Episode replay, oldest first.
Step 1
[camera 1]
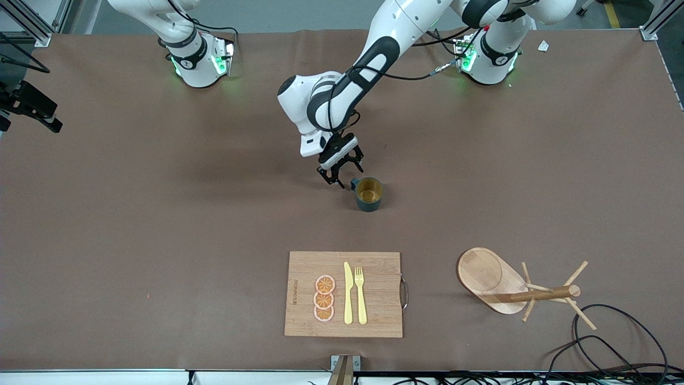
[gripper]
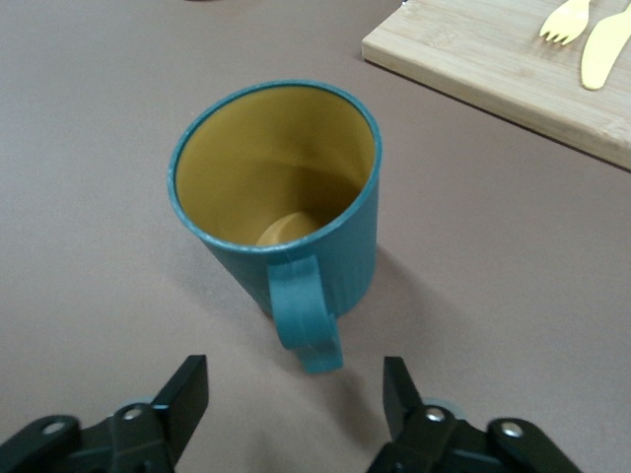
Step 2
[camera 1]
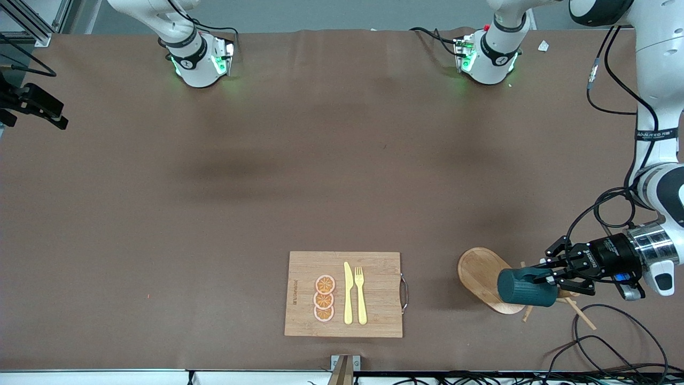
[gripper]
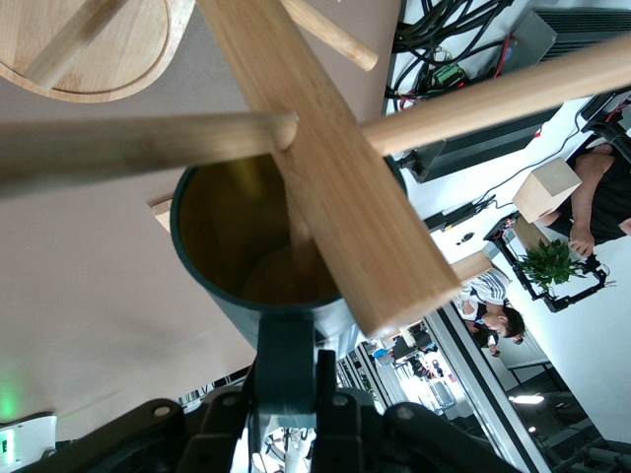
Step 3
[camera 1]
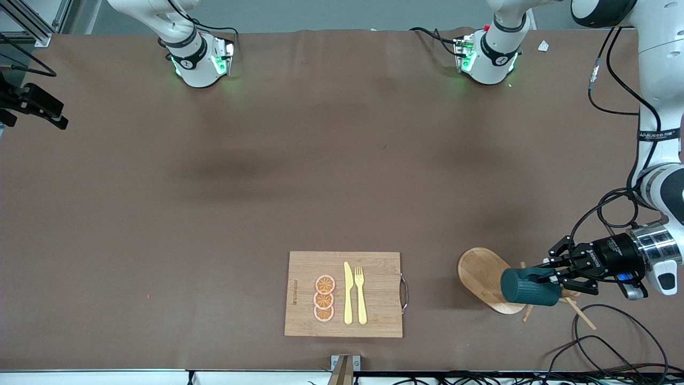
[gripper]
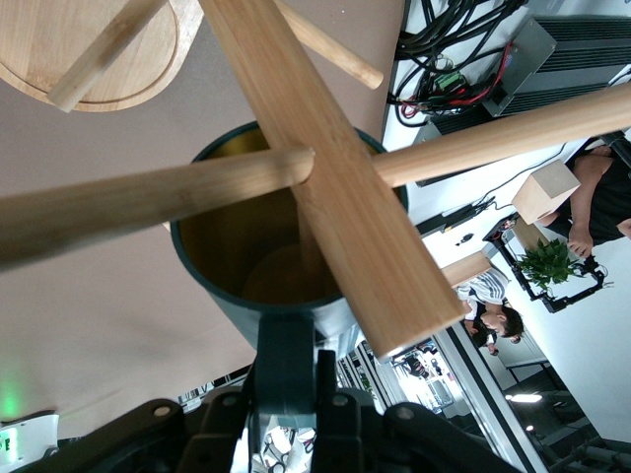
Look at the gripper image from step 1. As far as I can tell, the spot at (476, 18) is 29.6 centimetres from the camera.
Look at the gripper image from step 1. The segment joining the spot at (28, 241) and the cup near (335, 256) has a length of 24.7 centimetres.
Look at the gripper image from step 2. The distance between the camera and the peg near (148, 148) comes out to 6.4 centimetres.
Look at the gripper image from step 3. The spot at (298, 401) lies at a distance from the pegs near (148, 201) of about 7.4 centimetres.
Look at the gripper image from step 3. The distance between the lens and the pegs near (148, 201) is 6.6 centimetres.
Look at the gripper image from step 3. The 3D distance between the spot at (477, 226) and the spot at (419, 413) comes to 135.6 centimetres.
